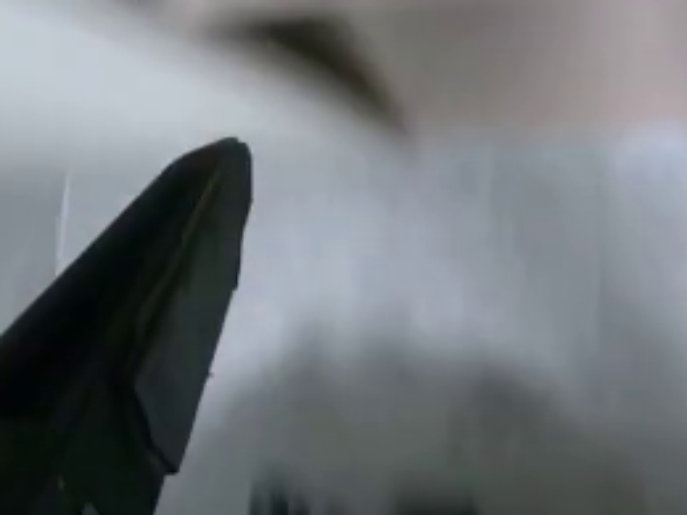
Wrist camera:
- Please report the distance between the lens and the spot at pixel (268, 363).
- about 87.7 cm
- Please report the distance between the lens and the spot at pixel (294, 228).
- about 87.1 cm
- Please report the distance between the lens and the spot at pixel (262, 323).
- about 88.3 cm
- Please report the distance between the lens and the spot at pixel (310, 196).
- about 86.3 cm
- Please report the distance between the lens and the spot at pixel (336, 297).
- about 84.7 cm
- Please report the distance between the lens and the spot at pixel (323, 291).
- about 85.4 cm
